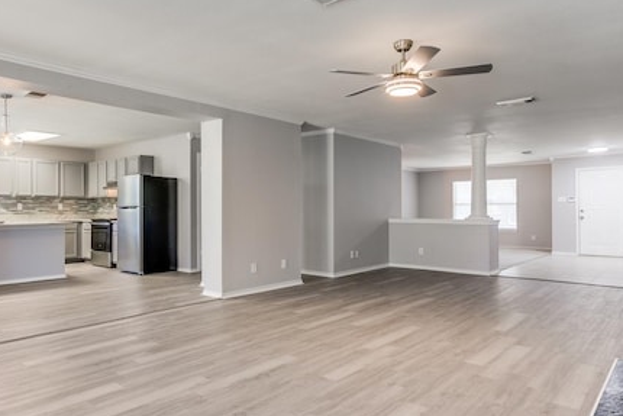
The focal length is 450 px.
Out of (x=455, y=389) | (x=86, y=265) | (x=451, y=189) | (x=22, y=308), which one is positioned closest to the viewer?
(x=455, y=389)

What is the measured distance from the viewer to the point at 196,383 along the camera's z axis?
2.83 meters

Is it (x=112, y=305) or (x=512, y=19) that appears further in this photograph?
(x=112, y=305)

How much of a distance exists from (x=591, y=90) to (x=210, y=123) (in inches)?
172

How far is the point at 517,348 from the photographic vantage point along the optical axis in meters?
3.75

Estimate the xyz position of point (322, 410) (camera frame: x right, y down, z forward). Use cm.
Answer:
(5, 113, 252)

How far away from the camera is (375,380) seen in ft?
9.78

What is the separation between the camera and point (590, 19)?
3.30 meters

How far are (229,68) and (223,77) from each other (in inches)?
11.4

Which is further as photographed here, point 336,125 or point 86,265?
point 86,265

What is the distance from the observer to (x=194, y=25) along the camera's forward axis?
3169mm

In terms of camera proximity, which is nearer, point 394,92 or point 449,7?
point 449,7

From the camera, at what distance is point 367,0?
2873 millimetres

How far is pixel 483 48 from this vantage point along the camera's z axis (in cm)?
382

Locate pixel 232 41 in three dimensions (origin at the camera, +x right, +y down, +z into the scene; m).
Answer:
(-0.63, -1.31, 3.49)

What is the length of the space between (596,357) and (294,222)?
3911mm

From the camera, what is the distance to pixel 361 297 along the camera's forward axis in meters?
5.73

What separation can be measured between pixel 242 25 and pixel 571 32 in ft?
8.01

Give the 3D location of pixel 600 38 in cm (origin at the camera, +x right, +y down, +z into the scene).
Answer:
(220, -130, 367)

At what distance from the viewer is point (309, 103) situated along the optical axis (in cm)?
561

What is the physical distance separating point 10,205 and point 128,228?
3.10 m

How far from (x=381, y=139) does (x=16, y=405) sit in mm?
7364

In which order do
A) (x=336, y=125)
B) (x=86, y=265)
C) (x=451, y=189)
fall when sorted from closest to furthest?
1. (x=336, y=125)
2. (x=86, y=265)
3. (x=451, y=189)
